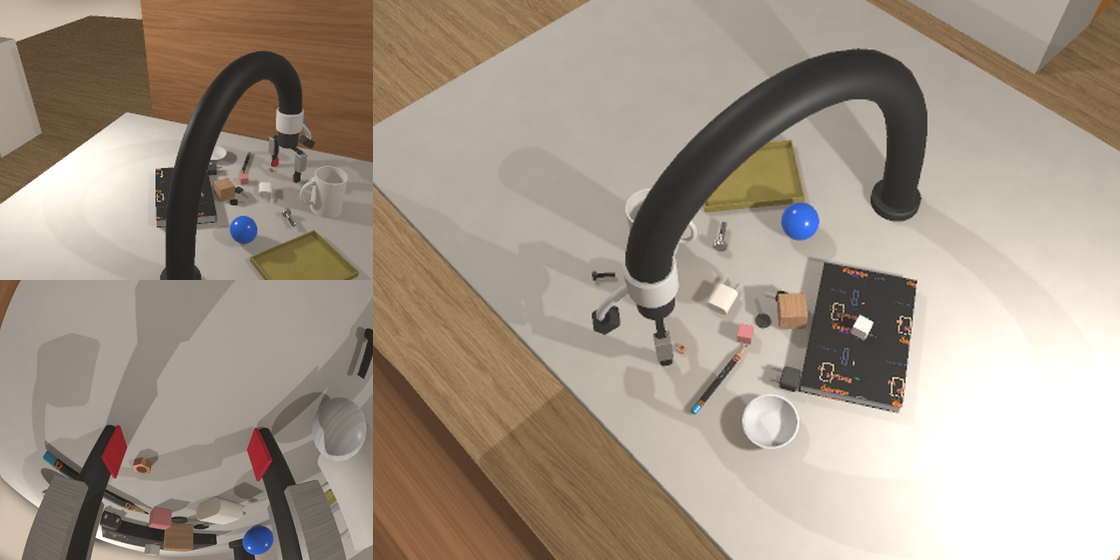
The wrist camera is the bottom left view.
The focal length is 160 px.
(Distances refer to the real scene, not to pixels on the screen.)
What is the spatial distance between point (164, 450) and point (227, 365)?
0.070 m

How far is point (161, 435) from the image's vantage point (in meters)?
0.099

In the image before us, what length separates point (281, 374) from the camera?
73 mm

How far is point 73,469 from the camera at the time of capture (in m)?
0.129

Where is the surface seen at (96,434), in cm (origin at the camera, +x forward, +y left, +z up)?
(10.0, 6.5, -1.1)

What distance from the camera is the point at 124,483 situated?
138mm

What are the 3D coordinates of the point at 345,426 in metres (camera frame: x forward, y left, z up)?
(0.054, -0.088, -0.004)

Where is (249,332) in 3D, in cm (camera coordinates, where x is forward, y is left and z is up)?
(6.1, -3.0, 4.1)

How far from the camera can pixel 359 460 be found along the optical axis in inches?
2.69

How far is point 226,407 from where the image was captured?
8.7 centimetres

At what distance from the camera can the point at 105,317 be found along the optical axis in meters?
0.056

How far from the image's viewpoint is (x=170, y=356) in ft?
0.228

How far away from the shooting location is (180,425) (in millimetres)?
94
